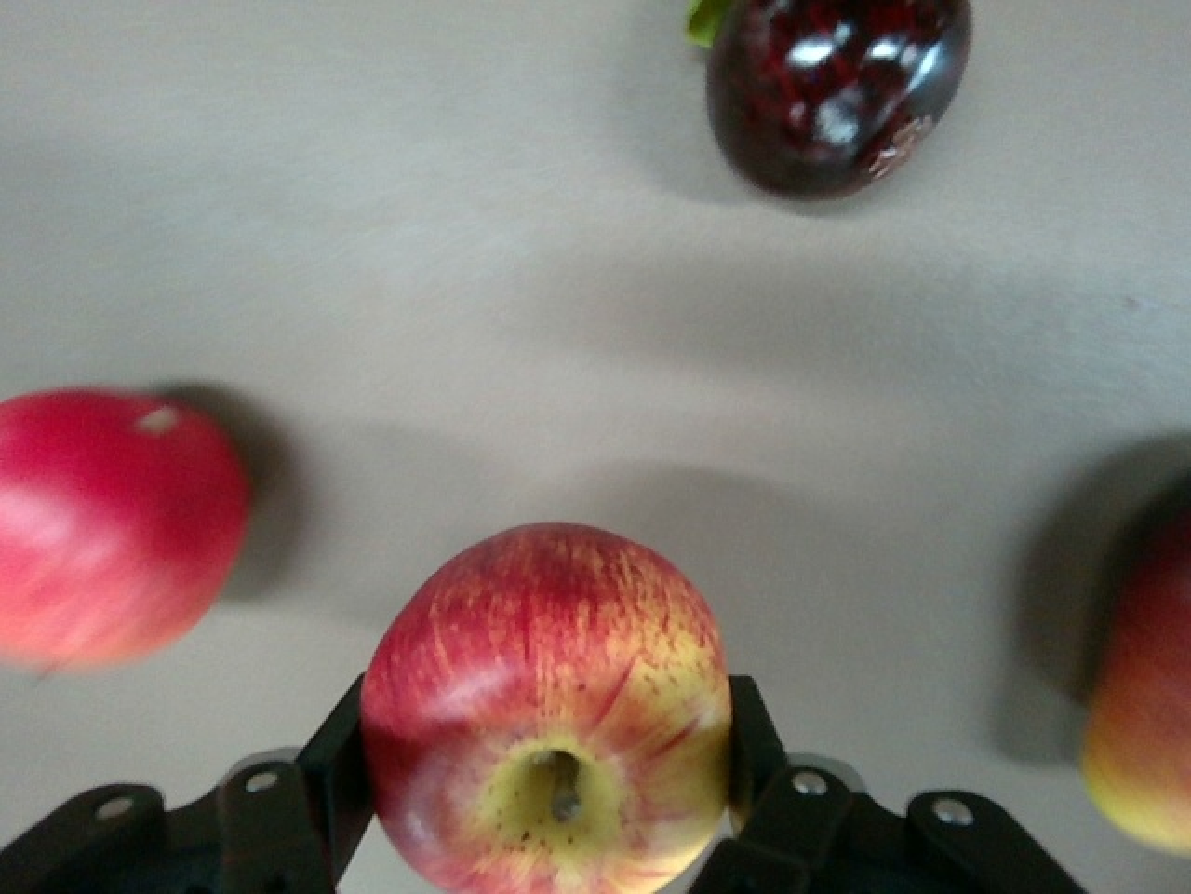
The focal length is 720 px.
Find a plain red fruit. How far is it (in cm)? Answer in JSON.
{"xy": [110, 528], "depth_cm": 18.0}
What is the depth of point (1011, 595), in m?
0.237
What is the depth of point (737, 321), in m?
0.221
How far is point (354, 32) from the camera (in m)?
0.208
